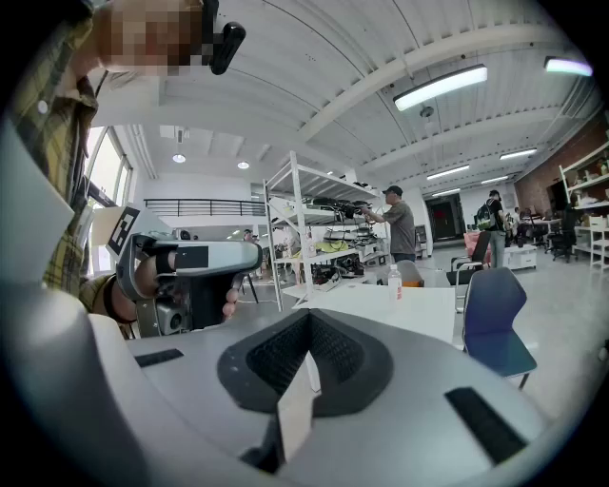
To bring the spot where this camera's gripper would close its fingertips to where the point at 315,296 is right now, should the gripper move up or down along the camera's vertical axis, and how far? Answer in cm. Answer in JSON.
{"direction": "down", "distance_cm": 49.9}

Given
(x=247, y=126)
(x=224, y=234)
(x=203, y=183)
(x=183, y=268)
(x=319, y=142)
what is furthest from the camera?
(x=224, y=234)

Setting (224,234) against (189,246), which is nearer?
(189,246)

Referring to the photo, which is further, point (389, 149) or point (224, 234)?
point (224, 234)

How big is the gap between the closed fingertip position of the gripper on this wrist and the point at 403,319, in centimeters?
68.2

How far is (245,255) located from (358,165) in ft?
12.67

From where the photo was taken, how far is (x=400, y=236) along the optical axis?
156.0cm

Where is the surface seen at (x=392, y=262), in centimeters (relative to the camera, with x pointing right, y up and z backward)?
(158.3, -43.4, -245.2)

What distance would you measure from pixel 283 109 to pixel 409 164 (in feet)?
11.67

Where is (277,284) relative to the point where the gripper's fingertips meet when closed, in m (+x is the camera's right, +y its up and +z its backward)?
(-0.342, -0.474, -1.479)

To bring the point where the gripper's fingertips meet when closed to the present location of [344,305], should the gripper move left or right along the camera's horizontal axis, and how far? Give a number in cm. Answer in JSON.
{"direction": "right", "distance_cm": 22.9}

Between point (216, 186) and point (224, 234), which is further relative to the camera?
point (224, 234)

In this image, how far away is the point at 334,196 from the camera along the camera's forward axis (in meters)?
2.30

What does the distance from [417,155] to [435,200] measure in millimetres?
3607

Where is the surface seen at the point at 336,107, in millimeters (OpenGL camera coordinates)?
(360, 1660, -1429)

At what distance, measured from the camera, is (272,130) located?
68.57 inches

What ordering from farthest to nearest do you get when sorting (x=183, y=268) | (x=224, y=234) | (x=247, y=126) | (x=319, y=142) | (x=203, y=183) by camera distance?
(x=224, y=234) > (x=203, y=183) > (x=319, y=142) > (x=247, y=126) > (x=183, y=268)

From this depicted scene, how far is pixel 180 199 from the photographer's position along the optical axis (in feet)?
16.25

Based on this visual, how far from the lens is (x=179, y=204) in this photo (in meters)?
5.08

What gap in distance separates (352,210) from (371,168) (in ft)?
7.91

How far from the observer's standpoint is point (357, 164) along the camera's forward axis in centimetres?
320.6

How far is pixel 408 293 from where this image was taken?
768 mm

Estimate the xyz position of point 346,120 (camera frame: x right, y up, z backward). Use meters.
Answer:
(0.605, 1.847, -1.823)

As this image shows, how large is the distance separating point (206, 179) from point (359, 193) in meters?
6.90

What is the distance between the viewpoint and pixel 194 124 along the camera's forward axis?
1166mm

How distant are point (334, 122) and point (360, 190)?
46.06 inches

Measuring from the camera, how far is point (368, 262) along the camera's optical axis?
92.85 inches
